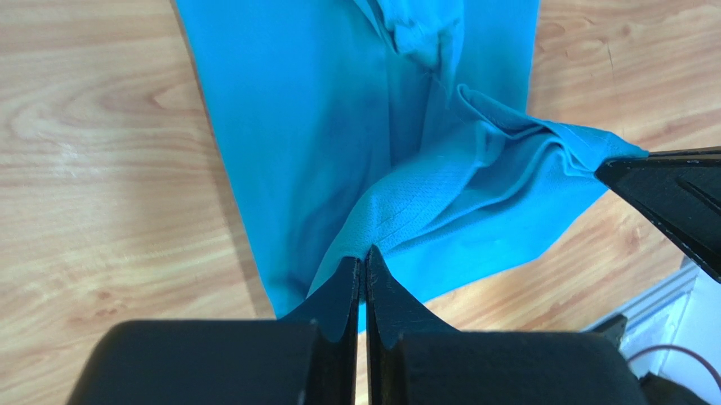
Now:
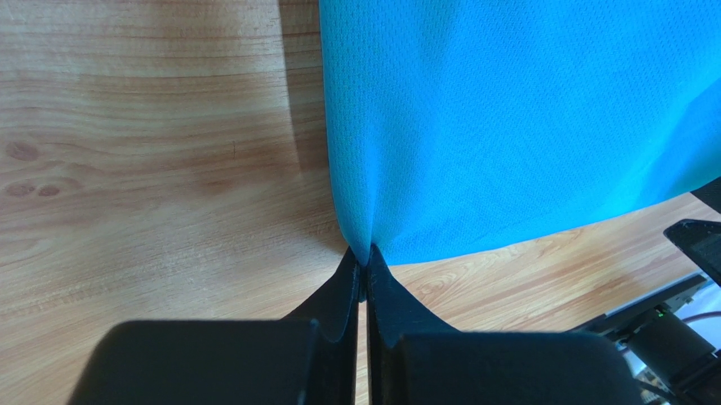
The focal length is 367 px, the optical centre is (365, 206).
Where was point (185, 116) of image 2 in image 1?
[172, 269]
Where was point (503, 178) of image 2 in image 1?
hidden
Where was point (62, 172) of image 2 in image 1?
[119, 302]
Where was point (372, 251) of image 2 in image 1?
on the gripper
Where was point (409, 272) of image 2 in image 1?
hidden
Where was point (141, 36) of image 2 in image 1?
[152, 242]
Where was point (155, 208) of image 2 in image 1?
[160, 313]
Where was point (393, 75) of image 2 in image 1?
[269, 234]
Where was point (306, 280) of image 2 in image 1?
hidden
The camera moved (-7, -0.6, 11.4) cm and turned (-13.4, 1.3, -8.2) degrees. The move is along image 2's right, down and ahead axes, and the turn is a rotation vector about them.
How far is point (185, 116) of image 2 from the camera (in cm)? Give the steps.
Match in image 1: (172, 269)
Lens distortion: small
With the camera's turn undone = (172, 269) rotated by (13.4, -1.3, 8.2) degrees = (161, 154)
Disparity in y = 154 - 116 = 38 px
Pixels from centre = 154 - 206 = -52 px
Depth = (focal length × move down - pixels from centre × move ahead) / disparity = (367 × (-0.6) - (-52) × 11.4) / 38 = (-220.2 - (-592.8)) / 38 = 372.6 / 38 = 9.8 cm
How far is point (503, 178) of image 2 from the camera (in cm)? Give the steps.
Match in image 1: hidden, so can't triangulate
Depth ≈ 15.3 cm
